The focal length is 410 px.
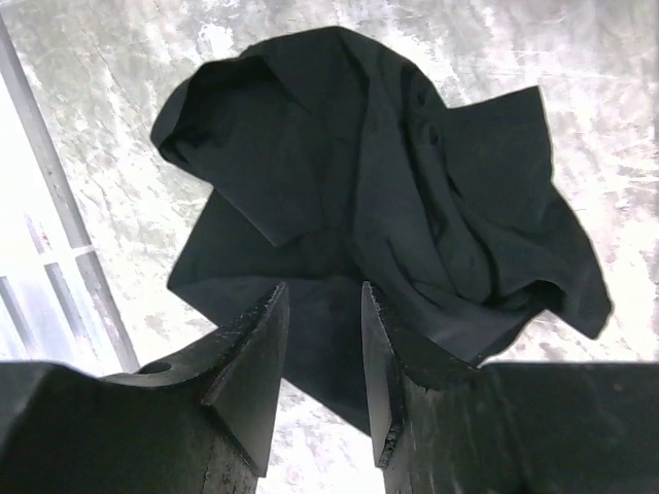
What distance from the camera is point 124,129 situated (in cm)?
18.8

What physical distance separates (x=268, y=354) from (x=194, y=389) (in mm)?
54

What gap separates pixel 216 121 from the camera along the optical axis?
0.174 m

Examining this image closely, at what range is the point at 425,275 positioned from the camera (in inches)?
6.07

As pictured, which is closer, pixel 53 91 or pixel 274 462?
pixel 53 91

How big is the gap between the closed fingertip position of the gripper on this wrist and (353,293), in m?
0.048

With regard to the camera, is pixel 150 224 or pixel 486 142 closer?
pixel 486 142

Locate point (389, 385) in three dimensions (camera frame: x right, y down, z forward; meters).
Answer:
(0.009, 0.026, 0.073)

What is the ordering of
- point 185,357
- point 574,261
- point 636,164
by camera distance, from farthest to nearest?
1. point 636,164
2. point 574,261
3. point 185,357

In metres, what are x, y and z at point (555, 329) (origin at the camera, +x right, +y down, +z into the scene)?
(0.110, 0.043, 0.203)

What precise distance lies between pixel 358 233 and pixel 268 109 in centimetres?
7.2

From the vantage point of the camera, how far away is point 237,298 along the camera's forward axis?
0.628ft

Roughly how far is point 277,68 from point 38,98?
11.9cm

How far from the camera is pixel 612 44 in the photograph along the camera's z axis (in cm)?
17.0

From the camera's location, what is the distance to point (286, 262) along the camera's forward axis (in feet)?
0.628

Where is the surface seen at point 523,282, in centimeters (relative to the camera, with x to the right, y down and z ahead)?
(6.9, 1.4, 15.0)

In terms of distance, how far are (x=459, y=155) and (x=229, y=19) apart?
0.115 m

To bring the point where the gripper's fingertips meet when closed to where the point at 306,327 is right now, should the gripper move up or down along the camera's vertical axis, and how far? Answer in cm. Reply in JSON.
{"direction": "down", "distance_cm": 2.2}

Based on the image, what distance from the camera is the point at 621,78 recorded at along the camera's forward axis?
0.174m

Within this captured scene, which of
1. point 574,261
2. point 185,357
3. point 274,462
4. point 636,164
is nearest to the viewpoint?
point 185,357

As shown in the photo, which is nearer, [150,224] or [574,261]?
[574,261]

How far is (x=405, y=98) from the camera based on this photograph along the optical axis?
0.537 ft

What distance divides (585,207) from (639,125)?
4.1 centimetres

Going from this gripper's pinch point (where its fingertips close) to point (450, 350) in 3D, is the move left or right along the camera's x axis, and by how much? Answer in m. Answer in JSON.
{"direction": "right", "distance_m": 0.051}

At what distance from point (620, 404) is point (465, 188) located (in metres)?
0.138

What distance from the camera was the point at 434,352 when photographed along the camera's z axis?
0.086 m

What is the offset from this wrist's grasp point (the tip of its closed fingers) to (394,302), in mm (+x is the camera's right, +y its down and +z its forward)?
(27, 3, 5)
